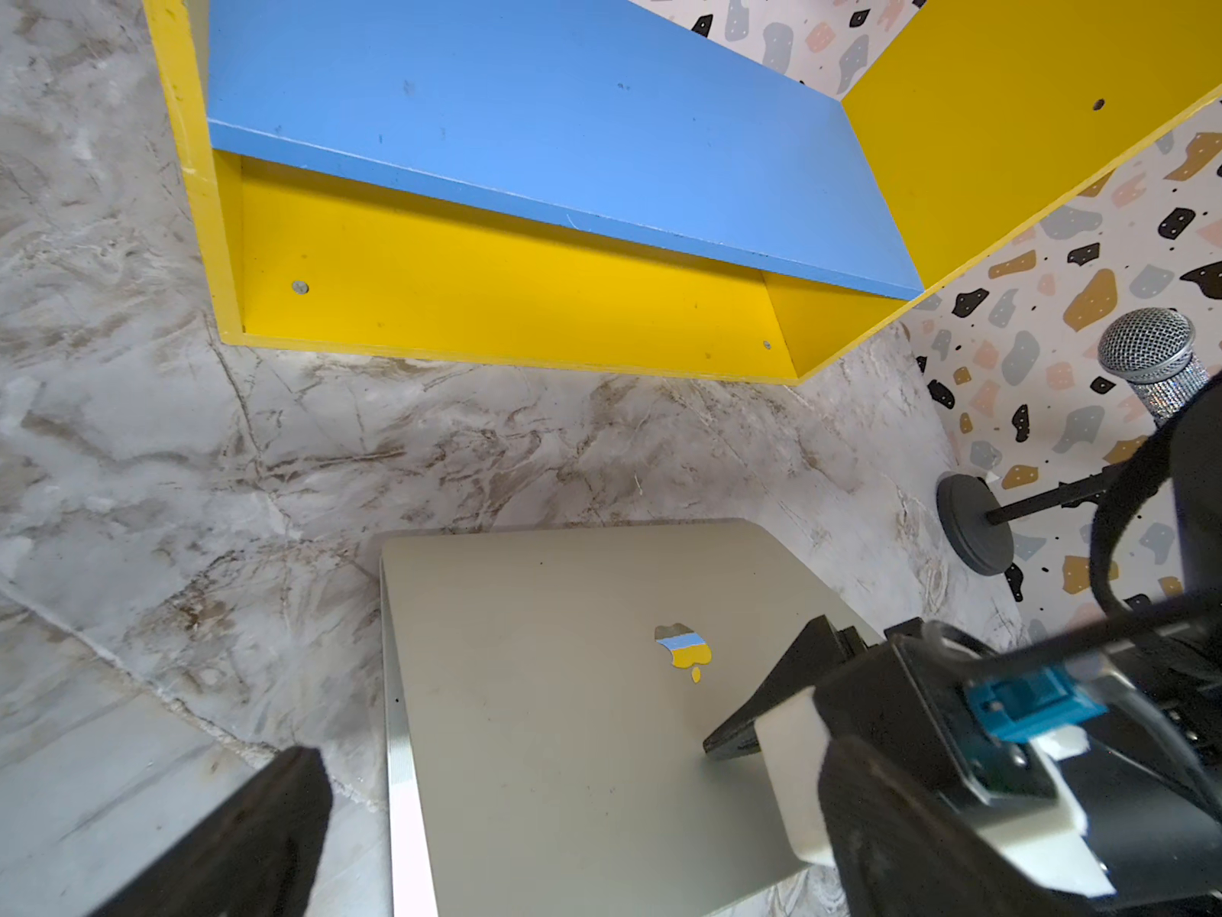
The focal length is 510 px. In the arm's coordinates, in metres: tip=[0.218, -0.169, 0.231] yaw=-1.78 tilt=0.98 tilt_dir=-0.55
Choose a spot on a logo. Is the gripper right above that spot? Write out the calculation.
Logo: pixel (680, 652)
Where the gripper would land: (431, 746)
Offset right in the image ≈ 0.127 m
Offset up in the image ≈ 0.039 m
Image right, in the arm's axes = (cos(yaw), sin(yaw)) = (cos(-1.78), sin(-1.78)) = (-0.208, -0.978)
Image up, in the arm's axes = (-sin(yaw), cos(yaw)) = (0.978, -0.208)
Move = offset right · image right + offset up · image up = 0.127 · (-0.208, -0.978) + 0.039 · (0.978, -0.208) = (0.012, -0.132) m
Target = tip + move = (0.218, -0.169) + (0.012, -0.132) = (0.230, -0.301) m
Distance to move = √(0.012² + (-0.132)²) = 0.133 m
Lined up (within 0.02 m)? 0.133 ≥ 0.02, so no
